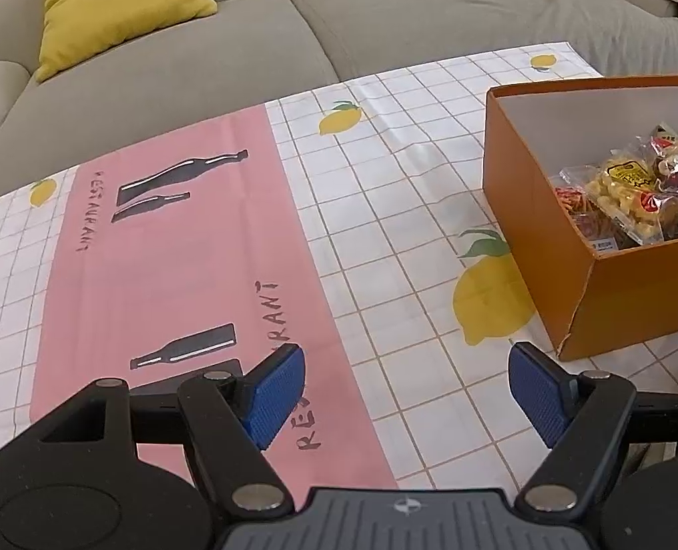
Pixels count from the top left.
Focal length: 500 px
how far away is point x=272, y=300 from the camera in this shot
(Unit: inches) 16.8
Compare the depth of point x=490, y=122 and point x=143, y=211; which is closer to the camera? point x=490, y=122
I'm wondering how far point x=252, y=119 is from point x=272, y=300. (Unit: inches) 12.7
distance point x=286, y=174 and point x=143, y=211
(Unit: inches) 6.8
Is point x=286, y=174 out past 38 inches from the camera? no
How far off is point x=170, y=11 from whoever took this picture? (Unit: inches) 36.3
